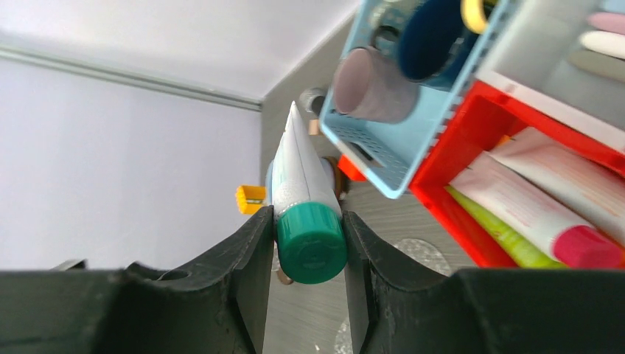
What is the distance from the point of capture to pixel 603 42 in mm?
247

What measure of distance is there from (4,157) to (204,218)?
46.1 cm

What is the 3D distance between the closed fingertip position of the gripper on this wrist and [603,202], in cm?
19.4

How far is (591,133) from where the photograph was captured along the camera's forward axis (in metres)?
0.199

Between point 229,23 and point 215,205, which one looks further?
point 215,205

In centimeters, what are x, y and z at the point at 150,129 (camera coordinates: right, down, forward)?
(-45.1, -13.4, 87.3)

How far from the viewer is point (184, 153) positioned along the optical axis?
2.987 feet

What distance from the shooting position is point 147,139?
34.08 inches

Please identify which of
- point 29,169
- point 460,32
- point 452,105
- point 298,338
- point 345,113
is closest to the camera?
point 452,105

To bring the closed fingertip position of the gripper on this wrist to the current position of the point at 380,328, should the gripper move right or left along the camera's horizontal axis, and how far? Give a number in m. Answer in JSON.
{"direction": "right", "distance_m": 0.017}

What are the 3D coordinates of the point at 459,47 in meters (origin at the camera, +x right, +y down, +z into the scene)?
(0.128, -0.115, 0.278)

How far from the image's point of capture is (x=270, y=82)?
35.04 inches

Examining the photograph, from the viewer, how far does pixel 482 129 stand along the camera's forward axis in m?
0.302

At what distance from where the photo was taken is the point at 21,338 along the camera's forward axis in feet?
0.097

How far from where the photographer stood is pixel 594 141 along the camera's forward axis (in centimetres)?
19.8

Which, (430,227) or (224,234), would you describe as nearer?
(430,227)

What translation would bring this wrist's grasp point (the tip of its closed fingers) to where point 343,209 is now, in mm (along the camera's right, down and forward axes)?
(54, 37, 406)

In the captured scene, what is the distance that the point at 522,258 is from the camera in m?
0.241

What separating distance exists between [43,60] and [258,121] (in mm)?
558

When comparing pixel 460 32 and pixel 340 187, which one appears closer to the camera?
pixel 460 32

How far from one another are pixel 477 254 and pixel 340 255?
184 mm

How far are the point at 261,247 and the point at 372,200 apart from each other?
0.400 meters

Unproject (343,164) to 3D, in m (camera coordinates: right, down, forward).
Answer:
(0.047, -0.023, 0.523)

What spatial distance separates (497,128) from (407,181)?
0.330 ft

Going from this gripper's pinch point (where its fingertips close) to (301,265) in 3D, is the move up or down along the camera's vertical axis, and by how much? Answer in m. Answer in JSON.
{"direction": "down", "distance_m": 0.018}

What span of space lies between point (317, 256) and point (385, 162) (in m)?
0.305

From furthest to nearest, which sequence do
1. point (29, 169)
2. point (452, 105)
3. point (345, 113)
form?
point (29, 169)
point (345, 113)
point (452, 105)
